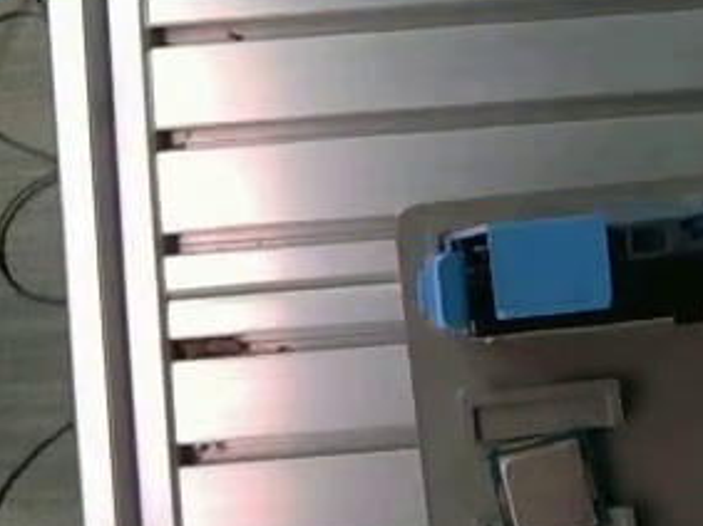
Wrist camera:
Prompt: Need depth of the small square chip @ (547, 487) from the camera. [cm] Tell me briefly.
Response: The distance between the lens and the small square chip @ (547, 487) is 35.0 cm.

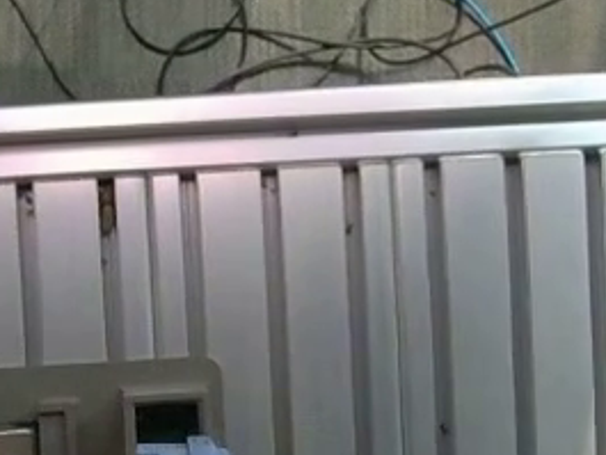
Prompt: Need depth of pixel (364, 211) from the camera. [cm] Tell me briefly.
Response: The distance between the lens and pixel (364, 211) is 46.3 cm.

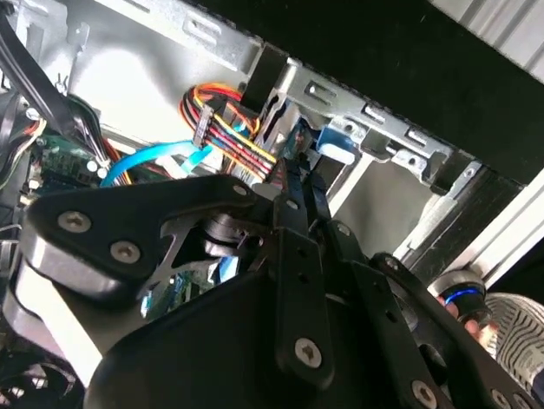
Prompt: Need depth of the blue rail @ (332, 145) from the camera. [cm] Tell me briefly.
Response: The distance between the lens and the blue rail @ (332, 145) is 14.5 cm.

